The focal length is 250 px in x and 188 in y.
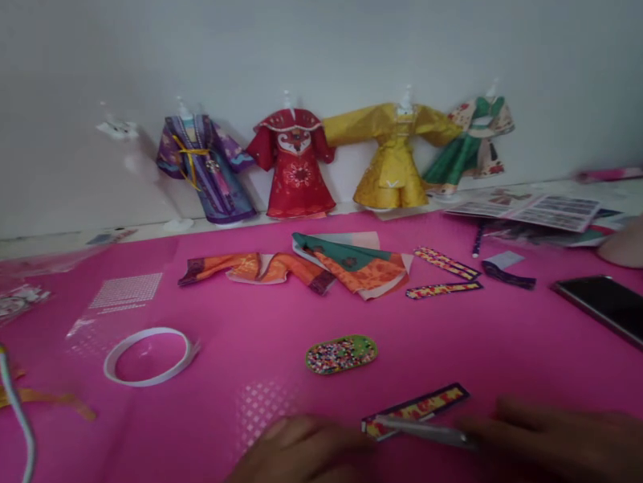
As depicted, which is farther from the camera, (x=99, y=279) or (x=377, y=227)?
(x=377, y=227)

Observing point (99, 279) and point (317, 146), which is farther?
point (317, 146)

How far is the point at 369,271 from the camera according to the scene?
0.38 meters

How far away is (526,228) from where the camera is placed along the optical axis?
0.42 m

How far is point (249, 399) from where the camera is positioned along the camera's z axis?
0.21 m

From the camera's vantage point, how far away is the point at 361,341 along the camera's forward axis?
0.27 metres

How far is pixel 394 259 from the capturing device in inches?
14.56

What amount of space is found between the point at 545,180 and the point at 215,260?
803 millimetres

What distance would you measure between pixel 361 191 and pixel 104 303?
490 millimetres

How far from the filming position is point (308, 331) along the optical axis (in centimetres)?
28.2

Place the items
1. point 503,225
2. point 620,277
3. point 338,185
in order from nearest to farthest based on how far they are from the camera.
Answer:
point 620,277 → point 503,225 → point 338,185

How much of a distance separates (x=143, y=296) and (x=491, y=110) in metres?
0.68

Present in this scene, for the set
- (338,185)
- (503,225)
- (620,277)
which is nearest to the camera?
(620,277)

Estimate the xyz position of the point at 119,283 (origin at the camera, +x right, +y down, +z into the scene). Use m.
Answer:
(-0.303, 0.084, 0.361)

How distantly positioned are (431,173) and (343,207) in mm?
209

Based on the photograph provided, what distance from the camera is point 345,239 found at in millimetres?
445

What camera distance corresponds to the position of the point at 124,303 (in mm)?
329

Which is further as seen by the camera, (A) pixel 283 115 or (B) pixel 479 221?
(B) pixel 479 221

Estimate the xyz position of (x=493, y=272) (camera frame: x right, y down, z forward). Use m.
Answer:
(0.248, 0.061, 0.364)

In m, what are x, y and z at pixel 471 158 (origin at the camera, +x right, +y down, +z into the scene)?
(0.292, -0.211, 0.520)

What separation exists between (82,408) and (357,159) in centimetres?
60.9

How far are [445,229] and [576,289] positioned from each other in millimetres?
215

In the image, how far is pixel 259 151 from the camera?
437 millimetres
